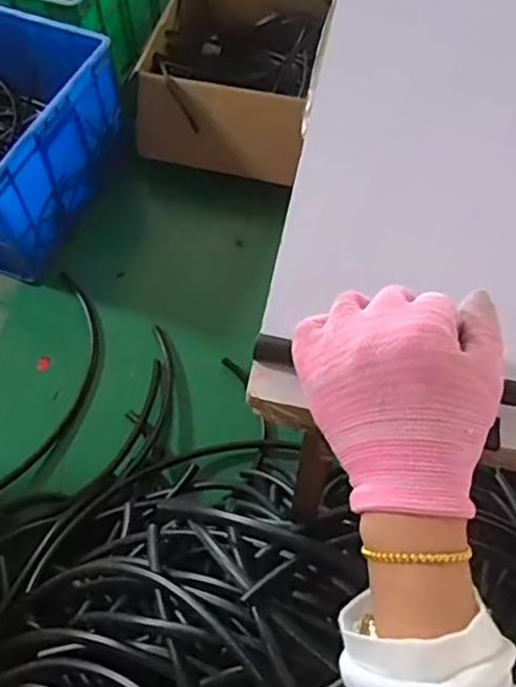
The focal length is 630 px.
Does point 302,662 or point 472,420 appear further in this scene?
point 302,662

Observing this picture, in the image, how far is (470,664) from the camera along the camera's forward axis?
10.74 inches

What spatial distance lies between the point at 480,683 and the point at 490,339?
0.16m

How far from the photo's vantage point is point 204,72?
1.37 meters

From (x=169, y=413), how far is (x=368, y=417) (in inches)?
31.25

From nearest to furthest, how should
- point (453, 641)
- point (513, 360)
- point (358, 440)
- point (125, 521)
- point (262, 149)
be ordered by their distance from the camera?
point (453, 641)
point (358, 440)
point (513, 360)
point (125, 521)
point (262, 149)

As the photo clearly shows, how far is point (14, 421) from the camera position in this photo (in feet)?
3.47

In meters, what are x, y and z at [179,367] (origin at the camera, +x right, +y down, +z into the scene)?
(-0.138, 0.042, 1.099)

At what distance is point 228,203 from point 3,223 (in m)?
0.43

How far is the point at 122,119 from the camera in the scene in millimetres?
1321

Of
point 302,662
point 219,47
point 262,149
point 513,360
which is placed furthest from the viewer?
point 219,47

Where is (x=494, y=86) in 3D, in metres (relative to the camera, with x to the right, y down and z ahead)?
(0.312, -0.340, 0.844)

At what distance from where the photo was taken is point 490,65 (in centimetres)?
82.3

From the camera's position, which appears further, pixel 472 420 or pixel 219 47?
pixel 219 47

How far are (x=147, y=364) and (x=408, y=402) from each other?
0.85 m

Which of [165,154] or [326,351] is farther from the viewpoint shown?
[165,154]

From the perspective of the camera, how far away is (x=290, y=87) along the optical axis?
4.575 feet

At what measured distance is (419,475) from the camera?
0.973 feet

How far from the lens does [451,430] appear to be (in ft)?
0.97

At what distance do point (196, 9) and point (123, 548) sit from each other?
3.720 ft

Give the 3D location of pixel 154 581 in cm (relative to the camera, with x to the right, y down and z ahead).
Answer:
(-10.7, 24.6, 65.0)

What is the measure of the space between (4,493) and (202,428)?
1.090ft

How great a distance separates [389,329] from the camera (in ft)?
0.98
